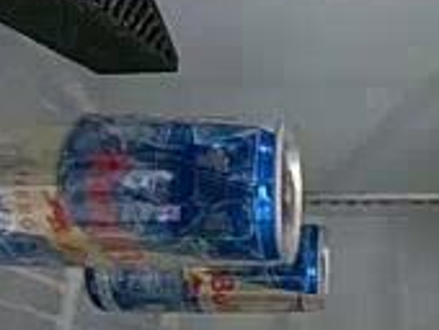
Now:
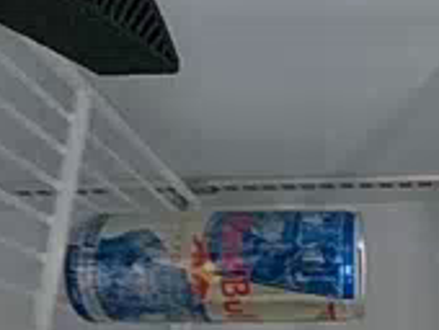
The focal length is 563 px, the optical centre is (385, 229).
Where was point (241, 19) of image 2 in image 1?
[232, 73]
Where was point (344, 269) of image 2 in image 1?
[310, 270]
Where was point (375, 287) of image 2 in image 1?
[338, 287]
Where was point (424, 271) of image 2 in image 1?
[384, 277]
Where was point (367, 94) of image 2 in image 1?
[333, 129]
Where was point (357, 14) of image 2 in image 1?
[323, 72]
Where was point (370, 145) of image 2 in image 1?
[337, 169]
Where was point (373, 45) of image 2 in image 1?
[336, 93]
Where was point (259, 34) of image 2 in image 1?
[246, 84]
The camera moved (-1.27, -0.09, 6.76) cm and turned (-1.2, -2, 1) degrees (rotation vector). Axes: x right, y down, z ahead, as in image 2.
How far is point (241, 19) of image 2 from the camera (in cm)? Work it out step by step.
Same point in image 1: (232, 73)
Lens distortion: small
Without the rotation = (232, 73) rotated by (1.2, 2, -1) degrees = (249, 64)
Disparity in y = 64 - 19 = 45 px
Pixels from centre = 64 - 229 = -165 px
Depth = (focal length * move down - pixels from centre * move ahead) / disparity = (563 * (-0.09) - (-165) * 6.76) / 45 = (-50.67 - (-1115.4)) / 45 = 1064.73 / 45 = 23.7 cm
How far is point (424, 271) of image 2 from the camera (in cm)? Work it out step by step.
Same point in image 1: (384, 277)
Lens distortion: small
Without the rotation = (384, 277) rotated by (1.2, 2, -1) degrees = (404, 265)
Disparity in x = 404 - 424 = -20 px
Pixels from centre = 404 - 385 = 19 px
Depth = (focal length * move right - pixels from centre * move ahead) / disparity = (563 * (-1.27) - 19 * 6.76) / (-20) = (-715.01 - 128.44) / (-20) = -843.45 / (-20) = 42.2 cm
